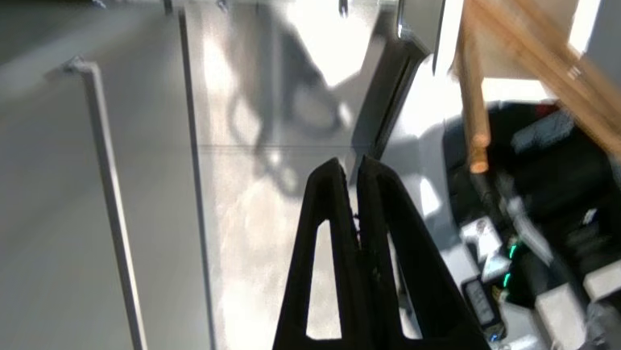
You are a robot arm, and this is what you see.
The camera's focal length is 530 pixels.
range to pixel column 574, row 220: 29.3 inches.
range to pixel column 71, row 289: 14.9 inches.
range to pixel column 65, row 66: 15.2 inches.
